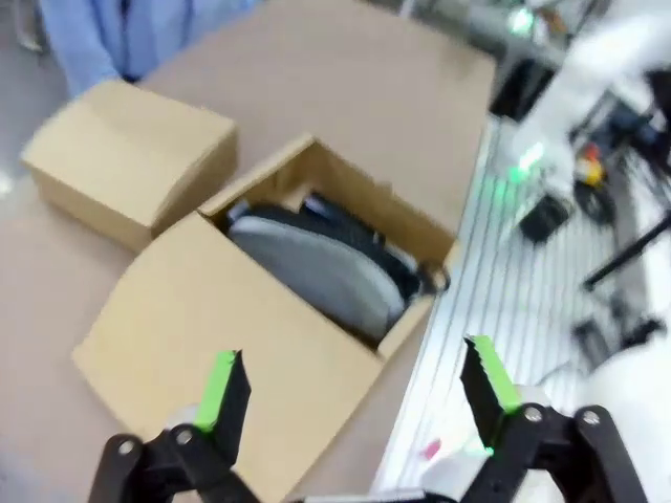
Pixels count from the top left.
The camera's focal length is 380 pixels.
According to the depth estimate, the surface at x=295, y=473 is 10.7 in from the camera.
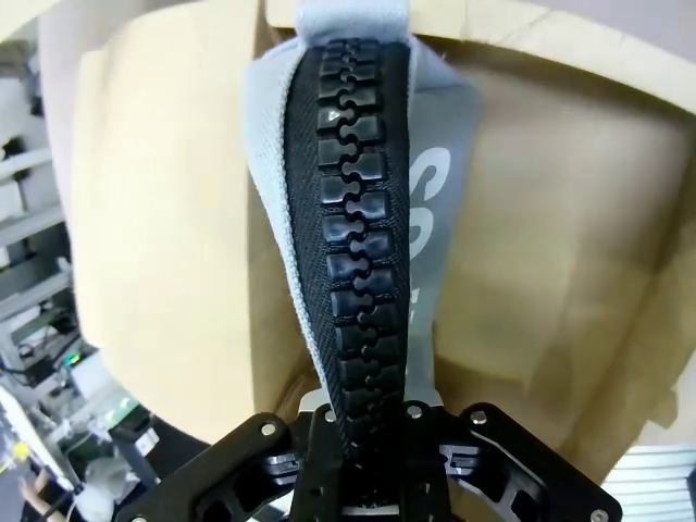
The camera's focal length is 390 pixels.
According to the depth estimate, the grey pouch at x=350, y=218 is 2.9 in from the camera.
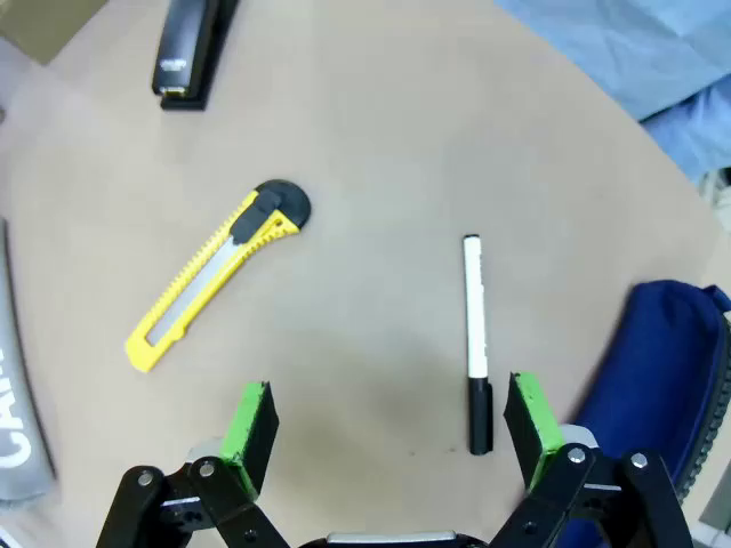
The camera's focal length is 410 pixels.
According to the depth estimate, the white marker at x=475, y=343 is 9.8 in from the camera.
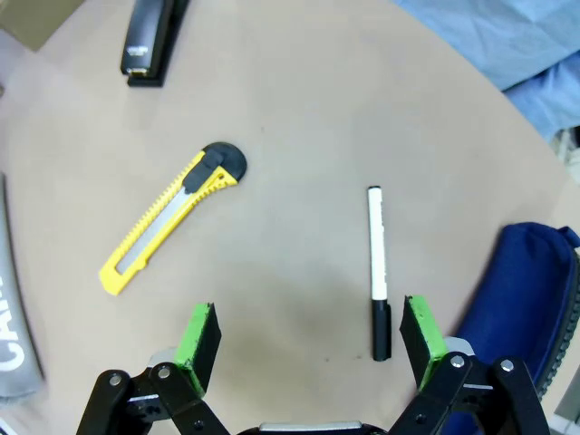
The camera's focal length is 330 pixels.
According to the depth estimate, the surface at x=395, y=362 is 9.7 in from the camera.
